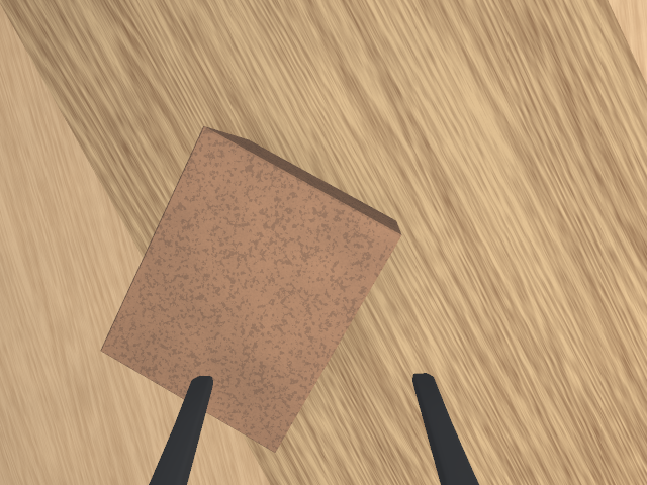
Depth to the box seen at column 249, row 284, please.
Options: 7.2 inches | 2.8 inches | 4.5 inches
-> 7.2 inches
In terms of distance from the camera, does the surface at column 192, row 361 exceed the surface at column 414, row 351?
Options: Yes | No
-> No
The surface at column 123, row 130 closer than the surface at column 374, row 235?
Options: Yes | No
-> No
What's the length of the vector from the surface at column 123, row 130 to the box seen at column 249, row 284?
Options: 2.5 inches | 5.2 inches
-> 5.2 inches
